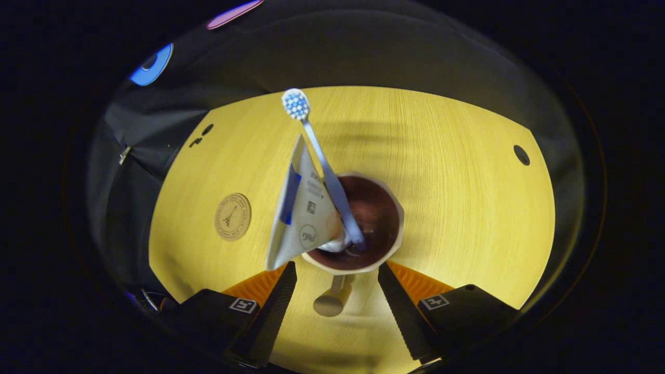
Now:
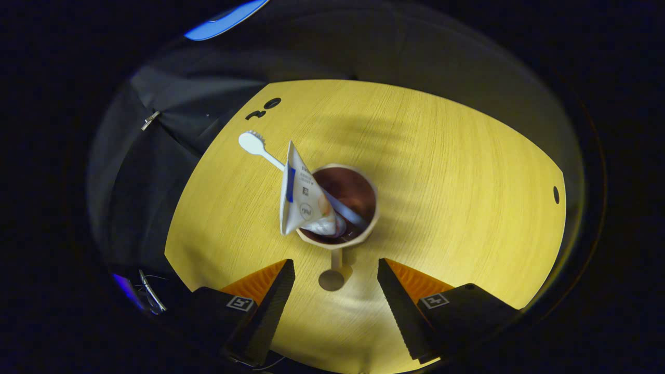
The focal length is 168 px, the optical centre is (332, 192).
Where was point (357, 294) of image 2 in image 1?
hidden
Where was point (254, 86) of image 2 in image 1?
[200, 114]
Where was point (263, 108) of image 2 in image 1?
[201, 135]
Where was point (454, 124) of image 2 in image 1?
[345, 108]
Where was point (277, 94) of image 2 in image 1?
[214, 119]
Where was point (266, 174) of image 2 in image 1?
[196, 189]
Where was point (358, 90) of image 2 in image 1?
[265, 103]
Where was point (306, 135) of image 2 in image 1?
[220, 153]
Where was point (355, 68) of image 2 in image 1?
[257, 84]
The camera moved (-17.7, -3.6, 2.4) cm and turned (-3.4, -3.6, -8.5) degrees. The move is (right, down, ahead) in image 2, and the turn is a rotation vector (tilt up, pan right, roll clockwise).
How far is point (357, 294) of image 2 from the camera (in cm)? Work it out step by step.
Same point in image 1: hidden, so can't triangulate
Estimated depth: about 19.3 cm
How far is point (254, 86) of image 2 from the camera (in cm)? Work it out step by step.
Same point in image 1: (200, 114)
Lens distortion: too large to triangulate
Estimated depth: about 41.9 cm
